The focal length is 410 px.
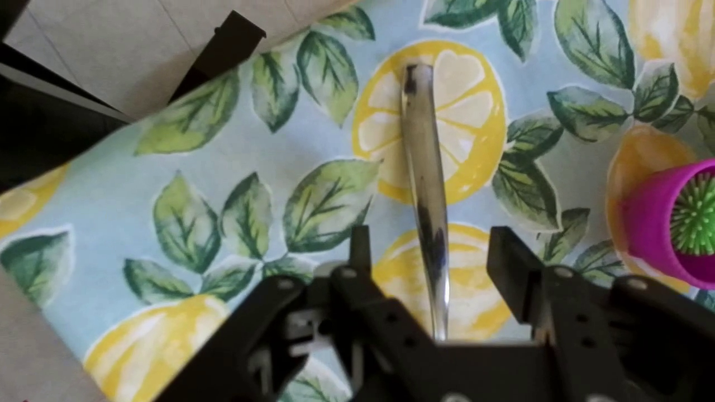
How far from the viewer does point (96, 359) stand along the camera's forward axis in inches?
6.76

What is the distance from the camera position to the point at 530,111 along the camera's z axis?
0.200m

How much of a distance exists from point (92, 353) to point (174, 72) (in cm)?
82.2

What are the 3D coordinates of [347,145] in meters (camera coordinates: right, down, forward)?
(-0.005, -0.025, 0.185)

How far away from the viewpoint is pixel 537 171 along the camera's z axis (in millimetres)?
204

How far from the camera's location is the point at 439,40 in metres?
0.189

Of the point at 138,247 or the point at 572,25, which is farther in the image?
the point at 572,25

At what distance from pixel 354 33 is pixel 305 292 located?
4.71 inches

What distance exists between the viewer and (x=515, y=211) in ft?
0.666

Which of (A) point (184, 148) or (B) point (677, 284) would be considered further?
(B) point (677, 284)

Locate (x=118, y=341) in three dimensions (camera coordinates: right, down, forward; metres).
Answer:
(-0.101, 0.059, 0.172)

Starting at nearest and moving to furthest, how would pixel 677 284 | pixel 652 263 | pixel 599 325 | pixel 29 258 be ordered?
pixel 599 325, pixel 29 258, pixel 652 263, pixel 677 284

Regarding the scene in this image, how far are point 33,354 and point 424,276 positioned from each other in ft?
3.254

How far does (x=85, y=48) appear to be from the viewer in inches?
32.88

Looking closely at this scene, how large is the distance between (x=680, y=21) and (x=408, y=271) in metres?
0.193

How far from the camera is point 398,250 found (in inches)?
7.59

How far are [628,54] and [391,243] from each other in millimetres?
155

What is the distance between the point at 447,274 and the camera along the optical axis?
0.615 ft

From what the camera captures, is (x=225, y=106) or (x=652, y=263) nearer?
(x=225, y=106)

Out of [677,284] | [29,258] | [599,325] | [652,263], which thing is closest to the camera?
[599,325]

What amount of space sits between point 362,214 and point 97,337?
0.123 m

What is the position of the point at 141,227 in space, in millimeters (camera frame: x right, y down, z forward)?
(-91, 11, 171)

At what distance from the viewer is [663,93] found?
21.2 centimetres
